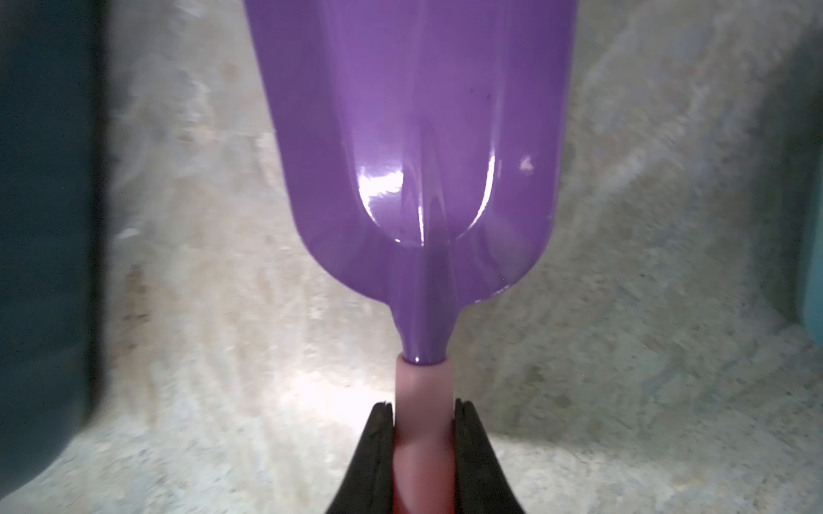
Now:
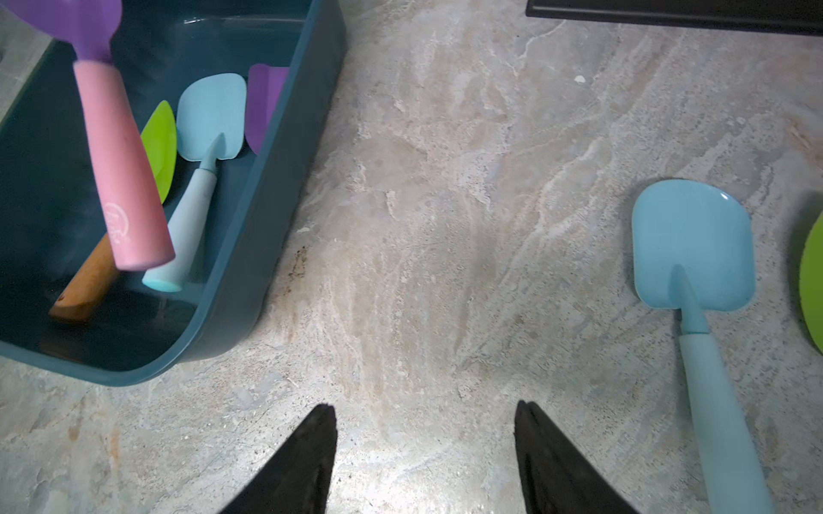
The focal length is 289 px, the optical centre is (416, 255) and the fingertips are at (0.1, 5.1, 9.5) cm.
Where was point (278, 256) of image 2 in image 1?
[92, 290]
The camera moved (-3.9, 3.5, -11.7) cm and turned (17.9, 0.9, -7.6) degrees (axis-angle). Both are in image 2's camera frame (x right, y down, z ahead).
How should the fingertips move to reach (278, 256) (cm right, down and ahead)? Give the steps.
In image 1: (92, 290)
Lens distortion: small
With the camera's turn undone = (92, 290) rotated by (-17.9, -0.9, 7.6) degrees = (51, 340)
Parallax in x = 51 - 278 = -227 px
Pixels from centre = 51 - 416 = -365 px
Depth = (focal length * move right - pixels from centre * move ahead) / parallax = (289 * (-3.9) - (-365) * (-11.7)) / (-227) = (-1127.1 - 4270.5) / (-227) = -5397.6 / (-227) = 23.8 cm
Right of the camera = (x - centre x) * depth / focal length = (278 - 416) * 23.8 / 289 = -11.4 cm
Down from the camera = (y - centre y) * depth / focal length = (256 - 255) * 23.8 / 289 = 0.1 cm
Offset = (right, down, depth) - fingertips = (-11.4, 0.1, 23.8) - (0.1, 5.1, 9.5) = (-11.5, -5.0, 14.3) cm
Would the fingertips close on that exact spot? no
